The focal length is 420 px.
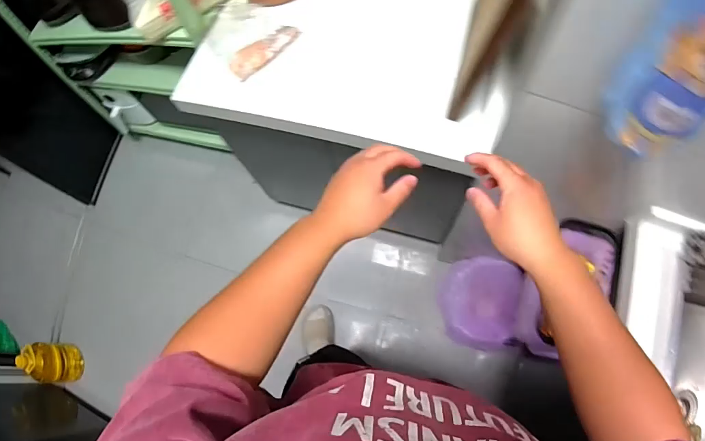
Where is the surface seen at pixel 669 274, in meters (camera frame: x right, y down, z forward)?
(0.545, 0.091, 0.573)

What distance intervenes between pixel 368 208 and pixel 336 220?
35 mm

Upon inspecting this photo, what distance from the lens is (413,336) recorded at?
1405 millimetres

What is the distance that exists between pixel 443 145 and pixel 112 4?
2.656 ft

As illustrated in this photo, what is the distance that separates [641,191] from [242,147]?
89.8 centimetres

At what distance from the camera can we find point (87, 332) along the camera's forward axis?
1352 mm

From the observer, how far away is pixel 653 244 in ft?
1.897

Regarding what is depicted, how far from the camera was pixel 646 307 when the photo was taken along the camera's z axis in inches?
22.06

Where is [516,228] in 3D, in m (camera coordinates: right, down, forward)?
(0.155, 0.007, 0.376)

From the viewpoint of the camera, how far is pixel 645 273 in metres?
0.574

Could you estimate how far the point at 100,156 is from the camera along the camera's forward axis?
4.806ft

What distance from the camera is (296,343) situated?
53.33 inches

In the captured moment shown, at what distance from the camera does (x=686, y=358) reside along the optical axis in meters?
0.700

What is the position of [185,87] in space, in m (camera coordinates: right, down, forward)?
(-0.339, -0.260, 0.759)

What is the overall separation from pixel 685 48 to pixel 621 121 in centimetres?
11.1

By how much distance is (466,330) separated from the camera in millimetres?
1075

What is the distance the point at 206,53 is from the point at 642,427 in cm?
89.4

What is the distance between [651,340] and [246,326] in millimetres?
622
